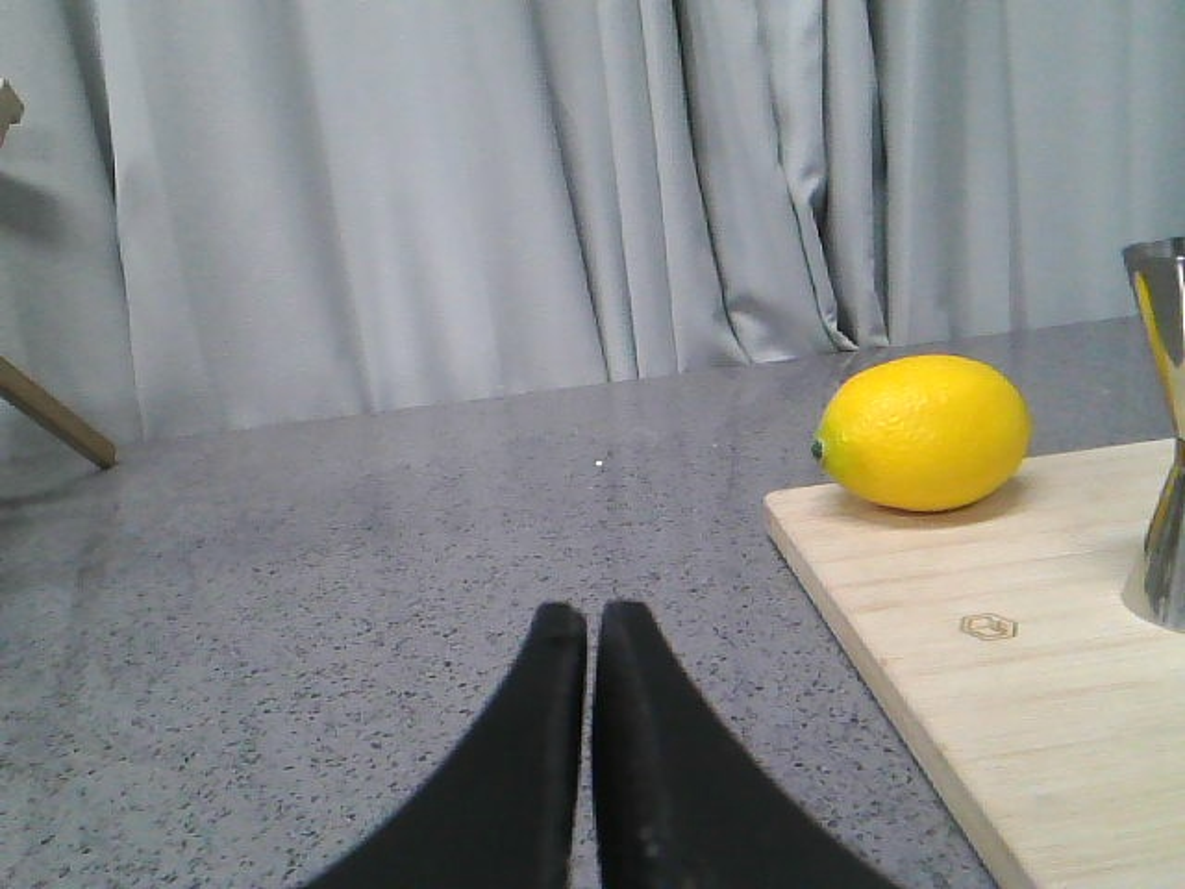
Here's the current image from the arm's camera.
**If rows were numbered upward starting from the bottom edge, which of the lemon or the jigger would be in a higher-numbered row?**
the lemon

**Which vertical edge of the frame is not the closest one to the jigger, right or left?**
left

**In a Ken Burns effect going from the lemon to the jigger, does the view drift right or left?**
right

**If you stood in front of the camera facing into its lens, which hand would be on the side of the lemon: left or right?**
left

